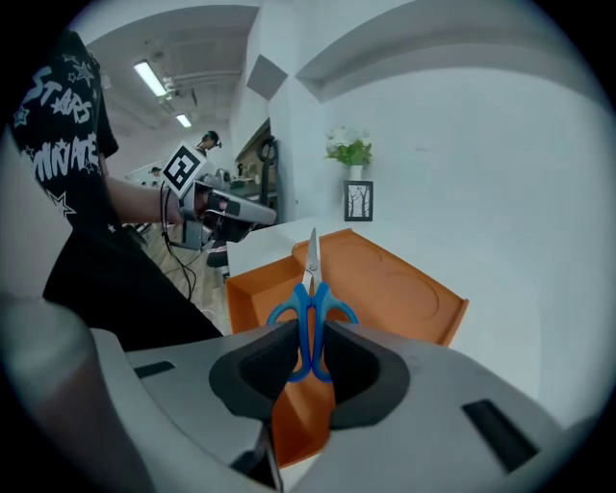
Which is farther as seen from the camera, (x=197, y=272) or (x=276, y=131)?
(x=197, y=272)

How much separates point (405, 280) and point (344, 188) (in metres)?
0.468

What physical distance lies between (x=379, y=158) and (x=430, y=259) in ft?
1.509

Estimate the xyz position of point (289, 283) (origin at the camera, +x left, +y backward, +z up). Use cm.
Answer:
(3.9, -29.6, -7.6)

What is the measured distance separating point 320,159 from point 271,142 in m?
0.381

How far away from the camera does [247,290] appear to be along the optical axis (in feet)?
0.856

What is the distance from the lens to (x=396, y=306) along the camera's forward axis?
0.160 meters

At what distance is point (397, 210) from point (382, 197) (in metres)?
0.091

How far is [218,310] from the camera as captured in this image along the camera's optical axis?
1.153 m

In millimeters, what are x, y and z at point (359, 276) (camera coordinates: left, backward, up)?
(-78, -211, -45)

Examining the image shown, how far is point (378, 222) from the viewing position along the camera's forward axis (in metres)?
0.571

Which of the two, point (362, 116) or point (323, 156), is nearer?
point (362, 116)

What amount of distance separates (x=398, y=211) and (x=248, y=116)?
2436 millimetres

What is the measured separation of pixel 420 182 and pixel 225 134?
16.799 feet

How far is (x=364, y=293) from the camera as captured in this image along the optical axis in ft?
0.605

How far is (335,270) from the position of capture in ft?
0.745

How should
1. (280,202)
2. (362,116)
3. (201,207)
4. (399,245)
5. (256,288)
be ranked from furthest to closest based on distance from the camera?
(280,202)
(362,116)
(399,245)
(256,288)
(201,207)

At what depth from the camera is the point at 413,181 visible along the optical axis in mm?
446

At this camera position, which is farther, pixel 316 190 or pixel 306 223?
pixel 316 190

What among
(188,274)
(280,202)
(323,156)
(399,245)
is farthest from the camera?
(188,274)

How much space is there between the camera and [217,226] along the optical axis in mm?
191

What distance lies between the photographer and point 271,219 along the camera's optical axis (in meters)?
0.228

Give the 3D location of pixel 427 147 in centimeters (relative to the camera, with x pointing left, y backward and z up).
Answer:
(-41.1, -35.4, 34.1)
